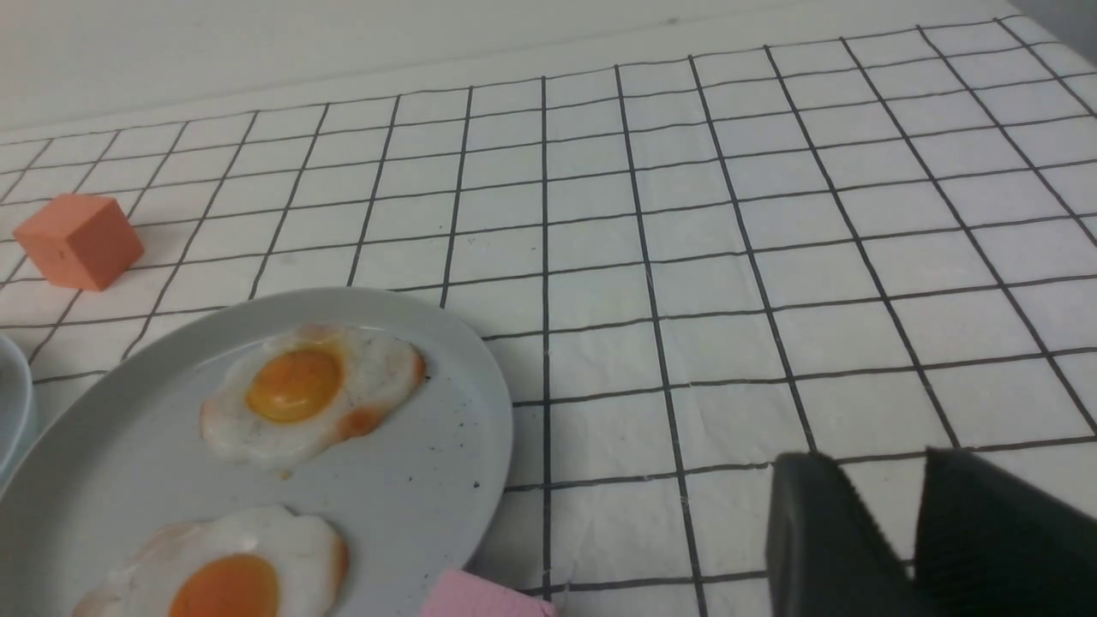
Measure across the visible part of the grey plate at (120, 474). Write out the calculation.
Physical size ≈ 18.2 cm
Edge pixels: (31, 452), (510, 452)
Size in the image = 510 - 31 = 479 px
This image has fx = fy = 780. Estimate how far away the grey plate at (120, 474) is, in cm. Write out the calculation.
Distance from the camera = focal length · physical size / size in the image = 780 · 18.2 / 479 = 29.6 cm
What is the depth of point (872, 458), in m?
0.27
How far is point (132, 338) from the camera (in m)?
0.37
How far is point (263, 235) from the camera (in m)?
0.42
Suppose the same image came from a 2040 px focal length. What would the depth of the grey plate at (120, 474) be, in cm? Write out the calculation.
Distance from the camera = focal length · physical size / size in the image = 2040 · 18.2 / 479 = 77.5 cm
